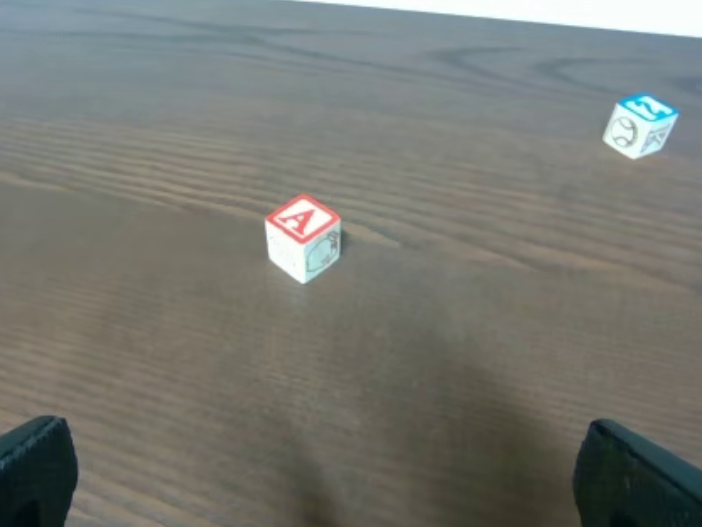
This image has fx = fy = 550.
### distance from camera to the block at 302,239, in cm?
The depth is 28.0 cm.

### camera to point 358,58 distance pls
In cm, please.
Somewhere near 48.3 cm.

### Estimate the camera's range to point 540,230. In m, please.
Somewhere near 0.333 m.

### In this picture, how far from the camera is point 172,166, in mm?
Its depth is about 369 mm.

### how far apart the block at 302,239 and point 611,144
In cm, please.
About 25.0 cm apart.

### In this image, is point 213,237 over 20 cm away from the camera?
yes

